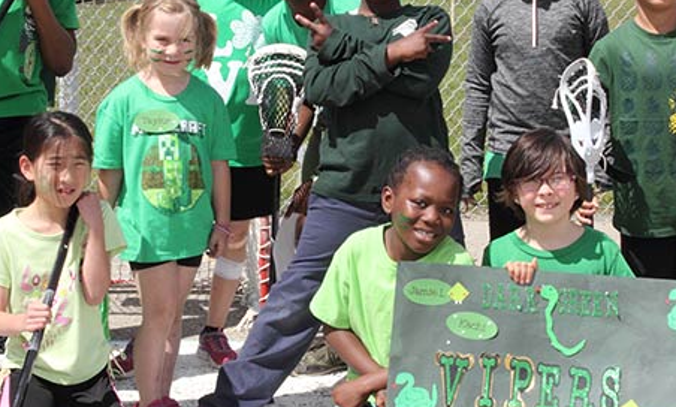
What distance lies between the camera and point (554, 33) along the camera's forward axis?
15.3 feet

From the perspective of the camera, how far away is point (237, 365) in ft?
14.7

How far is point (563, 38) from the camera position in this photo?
4.66 m

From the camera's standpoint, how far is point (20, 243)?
4.11m

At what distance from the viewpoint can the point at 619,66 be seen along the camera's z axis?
178 inches

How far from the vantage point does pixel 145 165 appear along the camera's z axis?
14.5 ft

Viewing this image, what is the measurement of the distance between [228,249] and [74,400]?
1.24 metres

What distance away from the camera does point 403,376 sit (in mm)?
3849

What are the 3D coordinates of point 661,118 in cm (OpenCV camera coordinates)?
(119, -31, 452)

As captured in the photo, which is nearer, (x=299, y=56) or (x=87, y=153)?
(x=87, y=153)

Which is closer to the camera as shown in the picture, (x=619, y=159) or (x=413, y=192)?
(x=413, y=192)

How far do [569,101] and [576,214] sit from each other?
485 millimetres

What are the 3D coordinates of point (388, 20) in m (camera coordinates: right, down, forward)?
(0.18, -0.65, 4.31)

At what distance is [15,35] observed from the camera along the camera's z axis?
15.7 feet

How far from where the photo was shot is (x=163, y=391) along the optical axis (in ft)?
15.1

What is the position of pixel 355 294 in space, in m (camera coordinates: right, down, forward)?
(0.06, 0.30, 4.02)

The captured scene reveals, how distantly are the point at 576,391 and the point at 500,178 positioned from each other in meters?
1.13

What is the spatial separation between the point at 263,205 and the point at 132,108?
3.37 ft

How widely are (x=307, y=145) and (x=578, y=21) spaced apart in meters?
1.16

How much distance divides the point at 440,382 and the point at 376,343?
0.91 ft

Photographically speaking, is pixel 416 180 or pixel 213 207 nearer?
pixel 416 180
